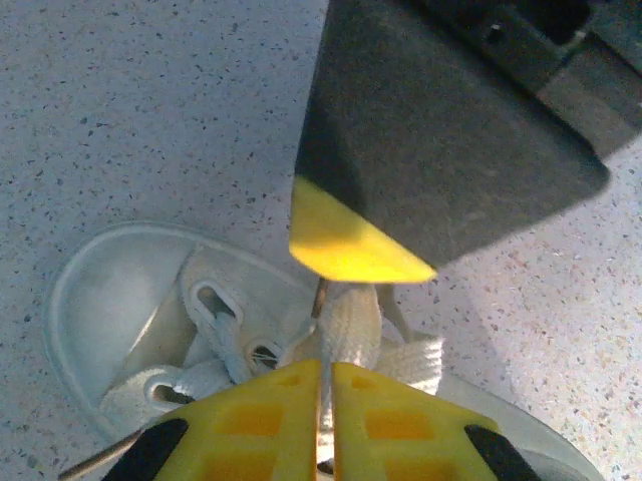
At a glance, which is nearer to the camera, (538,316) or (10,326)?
(10,326)

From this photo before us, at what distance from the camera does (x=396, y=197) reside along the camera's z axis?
0.243ft

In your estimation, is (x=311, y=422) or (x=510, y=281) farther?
(x=510, y=281)

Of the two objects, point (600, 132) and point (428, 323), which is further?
point (428, 323)

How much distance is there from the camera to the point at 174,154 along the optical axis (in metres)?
0.218

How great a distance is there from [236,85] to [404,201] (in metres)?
0.195

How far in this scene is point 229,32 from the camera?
0.247 metres

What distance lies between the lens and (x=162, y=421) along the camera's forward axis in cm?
6.4

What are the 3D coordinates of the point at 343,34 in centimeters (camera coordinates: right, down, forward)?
(0.4, -3.3, 6.3)

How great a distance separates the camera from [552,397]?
0.199m

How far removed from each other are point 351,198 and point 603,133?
0.149 ft

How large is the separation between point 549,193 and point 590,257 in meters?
0.195

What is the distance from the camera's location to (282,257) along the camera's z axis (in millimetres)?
207

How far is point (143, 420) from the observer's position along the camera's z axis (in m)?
0.138

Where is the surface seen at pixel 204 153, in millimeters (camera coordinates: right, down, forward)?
(-66, -49, 220)

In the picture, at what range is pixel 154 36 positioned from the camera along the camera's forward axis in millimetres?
240

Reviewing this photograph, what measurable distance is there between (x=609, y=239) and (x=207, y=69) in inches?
10.34
